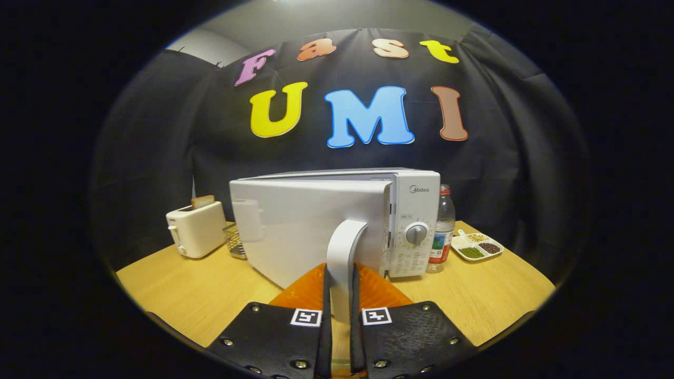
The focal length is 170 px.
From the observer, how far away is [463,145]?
532 millimetres

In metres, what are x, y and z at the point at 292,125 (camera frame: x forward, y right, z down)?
(0.624, -0.198, -0.329)

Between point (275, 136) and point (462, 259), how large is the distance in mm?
798

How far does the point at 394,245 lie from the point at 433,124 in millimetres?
553

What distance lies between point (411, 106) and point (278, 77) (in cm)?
64.4

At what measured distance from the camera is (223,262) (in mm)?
343

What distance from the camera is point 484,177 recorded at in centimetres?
52.4

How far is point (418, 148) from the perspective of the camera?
564mm

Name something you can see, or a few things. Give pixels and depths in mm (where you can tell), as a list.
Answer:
- table [200, 295]
- microwave [415, 210]: 251 mm
- door [310, 227]

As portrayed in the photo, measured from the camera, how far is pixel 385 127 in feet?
1.861

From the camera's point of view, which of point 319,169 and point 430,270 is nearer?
point 430,270

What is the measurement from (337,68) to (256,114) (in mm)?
440

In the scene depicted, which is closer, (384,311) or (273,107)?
(384,311)

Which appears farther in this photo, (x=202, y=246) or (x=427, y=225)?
(x=202, y=246)

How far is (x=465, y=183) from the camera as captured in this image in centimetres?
55.5

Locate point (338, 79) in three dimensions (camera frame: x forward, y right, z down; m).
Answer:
(0.569, -0.014, -0.565)

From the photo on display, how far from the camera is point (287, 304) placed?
0.239 ft

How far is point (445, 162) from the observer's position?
0.558 metres
